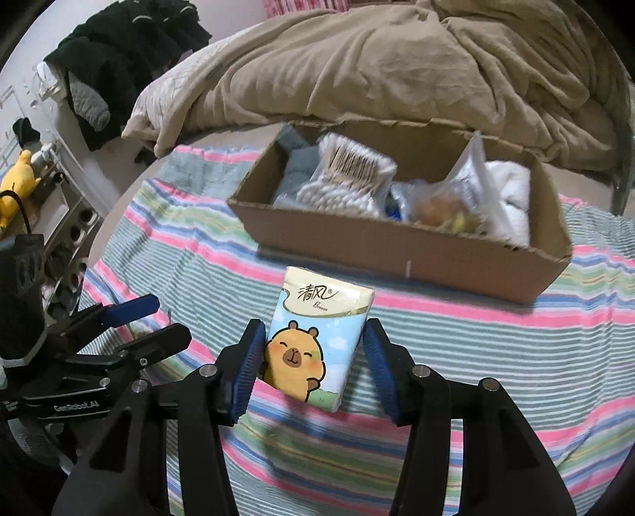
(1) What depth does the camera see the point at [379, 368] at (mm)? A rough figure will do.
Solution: 87 millimetres.
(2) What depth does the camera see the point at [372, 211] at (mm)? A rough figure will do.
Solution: 164 millimetres.
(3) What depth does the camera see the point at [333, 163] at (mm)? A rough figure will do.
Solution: 174 millimetres.
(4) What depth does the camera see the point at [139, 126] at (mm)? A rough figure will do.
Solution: 478 millimetres.
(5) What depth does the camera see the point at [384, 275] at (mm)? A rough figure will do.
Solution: 185 millimetres.
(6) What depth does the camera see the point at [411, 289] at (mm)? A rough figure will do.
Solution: 172 millimetres.
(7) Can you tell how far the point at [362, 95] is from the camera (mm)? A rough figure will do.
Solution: 339 millimetres.
